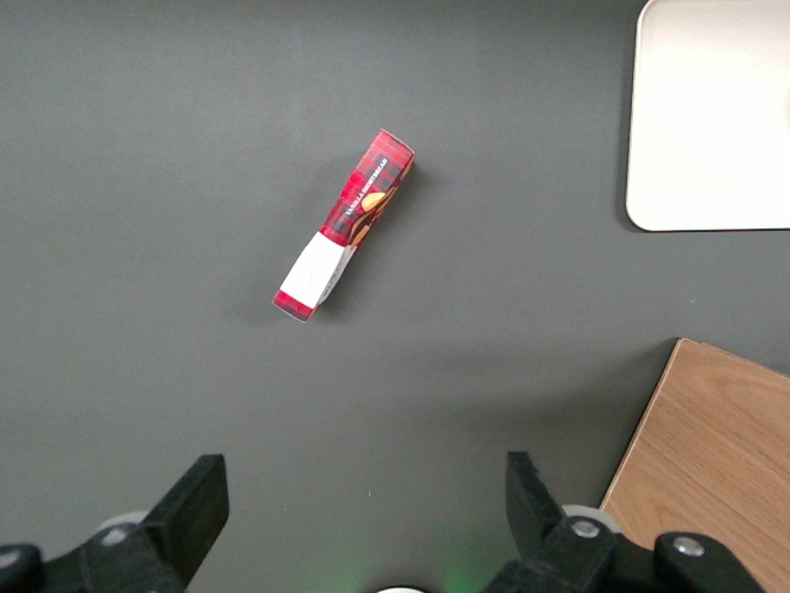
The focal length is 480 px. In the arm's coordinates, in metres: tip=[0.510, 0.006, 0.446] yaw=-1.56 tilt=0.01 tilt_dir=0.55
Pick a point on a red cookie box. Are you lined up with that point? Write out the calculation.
Red cookie box: pixel (345, 226)
Going straight down, the gripper lands at: (388, 289)
Offset right in the picture ≈ -0.040 m
Offset up in the picture ≈ 0.078 m
Picture right, in the arm's axes = (cos(yaw), sin(yaw)) = (cos(-1.56), sin(-1.56)) = (0.011, -1.000)
Picture up, in the arm's axes = (-sin(yaw), cos(yaw)) = (1.000, 0.011)
Move = offset right × picture right + offset up × picture up = -0.040 × (0.011, -1.000) + 0.078 × (1.000, 0.011) = (0.078, 0.041) m
New position = tip + move = (0.510, 0.006) + (0.078, 0.041) = (0.588, 0.047) m
Length of the move = √(0.078² + 0.041²) = 0.088 m
Lined up (within 0.02 m)? 0.088 ≥ 0.02, so no
